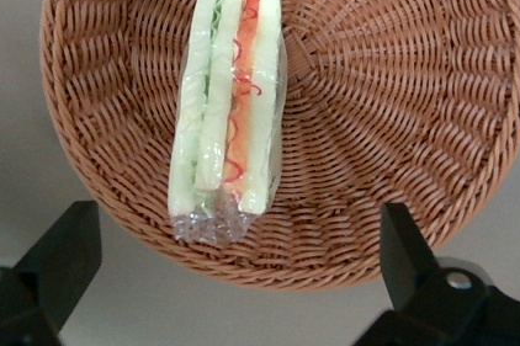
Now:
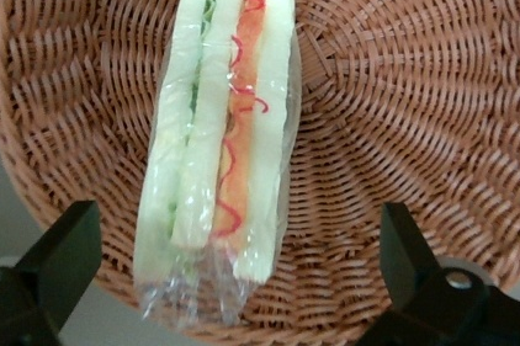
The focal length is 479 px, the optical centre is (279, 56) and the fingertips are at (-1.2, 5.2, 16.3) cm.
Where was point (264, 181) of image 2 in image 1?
[259, 143]
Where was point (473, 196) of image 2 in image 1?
[432, 161]
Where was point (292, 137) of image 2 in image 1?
[280, 112]
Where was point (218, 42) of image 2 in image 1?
[223, 44]
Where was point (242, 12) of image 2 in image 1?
[241, 21]
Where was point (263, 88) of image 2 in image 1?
[257, 77]
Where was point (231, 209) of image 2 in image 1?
[235, 163]
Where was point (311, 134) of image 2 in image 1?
[300, 115]
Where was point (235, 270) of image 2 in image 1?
[240, 205]
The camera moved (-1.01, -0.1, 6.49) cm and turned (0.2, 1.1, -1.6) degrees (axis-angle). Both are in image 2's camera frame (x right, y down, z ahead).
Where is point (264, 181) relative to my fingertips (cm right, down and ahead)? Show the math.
In image 1: (259, 143)
Lens distortion: small
With the camera's turn undone = (259, 143) rotated by (-0.2, -1.1, 1.6) degrees = (247, 144)
Shift in y = 144 - 181 = -37 px
Pixels from centre = 144 - 56 = 88 px
Depth = (focal length · move down - pixels from centre · move ahead) / shift = (479 · (-0.1) - 88 · 6.49) / (-37) = (-47.9 - 571.12) / (-37) = -619.02 / (-37) = 16.7 cm
Right of the camera = (x - centre x) · depth / focal length = (264 - 279) · 16.7 / 479 = -0.5 cm
Down from the camera = (y - centre y) · depth / focal length = (181 - 56) · 16.7 / 479 = 4.4 cm
From the fingertips = (right, down, depth) - fingertips = (-0.5, 4.4, 16.7) - (-1.2, 5.2, 16.3) = (0.7, -0.8, 0.4) cm
Is that point where the fingertips would close? yes
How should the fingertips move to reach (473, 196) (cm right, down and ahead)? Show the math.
In image 1: (432, 161)
Lens distortion: small
With the camera's turn undone = (432, 161) rotated by (-0.2, -1.1, 1.6) degrees = (419, 166)
Shift in x = 419 - 473 = -54 px
Pixels from centre = 419 - 279 = 140 px
Depth = (focal length · move right - pixels from centre · move ahead) / shift = (479 · (-1.01) - 140 · 6.49) / (-54) = (-483.79 - 908.6) / (-54) = -1392.39 / (-54) = 25.8 cm
Right of the camera = (x - centre x) · depth / focal length = (473 - 279) · 25.8 / 479 = 10.4 cm
Down from the camera = (y - centre y) · depth / focal length = (196 - 56) · 25.8 / 479 = 7.5 cm
From the fingertips = (right, down, depth) - fingertips = (10.4, 7.5, 25.8) - (-1.2, 5.2, 16.3) = (11.6, 2.3, 9.5) cm
Is that point where the fingertips would close? no
